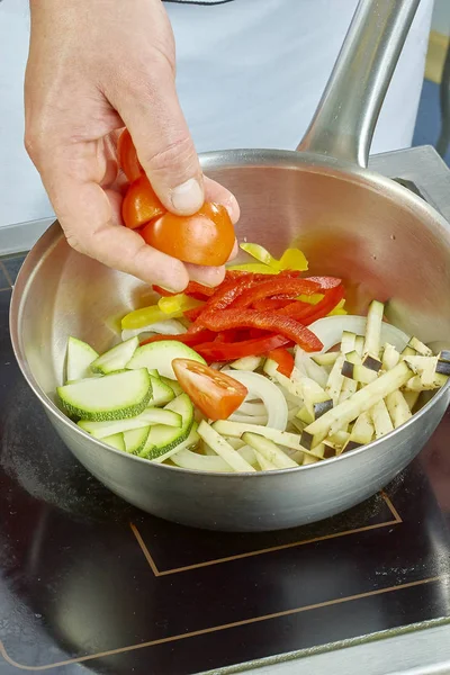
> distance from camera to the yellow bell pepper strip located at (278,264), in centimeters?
75.9
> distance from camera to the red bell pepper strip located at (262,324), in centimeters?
69.7
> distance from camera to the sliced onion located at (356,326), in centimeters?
72.0
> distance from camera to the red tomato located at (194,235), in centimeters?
64.7
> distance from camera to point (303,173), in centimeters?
71.7
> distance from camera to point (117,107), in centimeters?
61.1
